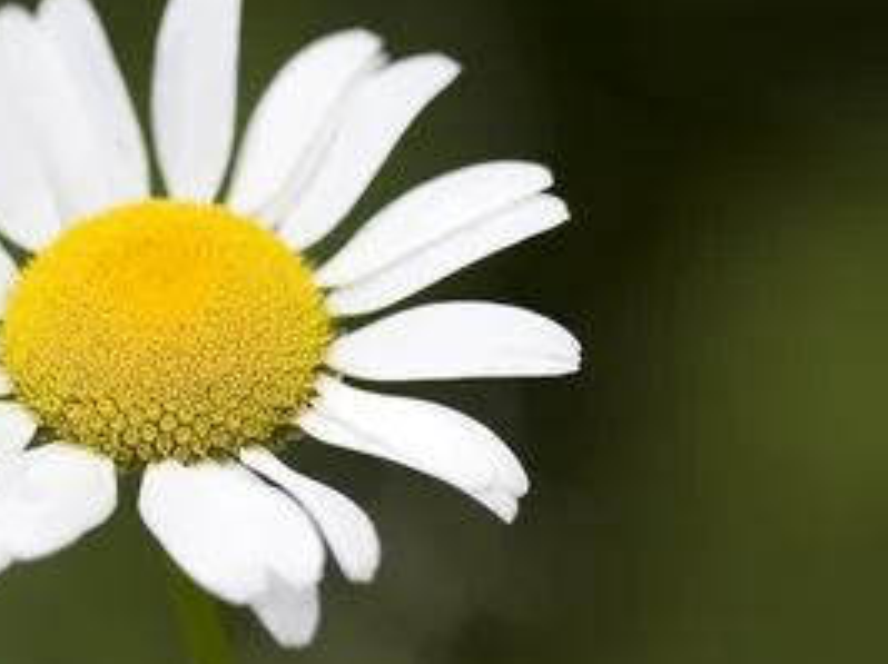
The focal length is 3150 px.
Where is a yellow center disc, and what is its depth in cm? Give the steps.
Pixel: (165, 335)
Endpoints: (1, 338), (328, 328)
Size in pixels = √((328 − 1)² + (338 − 328)²) = 327 px
True size ≈ 1.6 cm
Distance from the camera = focal length × true size / size in pixels = 3150 × 1.6 / 327 = 15.4 cm
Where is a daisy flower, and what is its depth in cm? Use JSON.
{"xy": [158, 295], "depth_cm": 15.3}
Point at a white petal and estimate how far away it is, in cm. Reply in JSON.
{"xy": [198, 78], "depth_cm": 17.3}
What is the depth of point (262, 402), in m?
0.15
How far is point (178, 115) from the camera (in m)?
0.17
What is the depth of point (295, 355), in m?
0.16
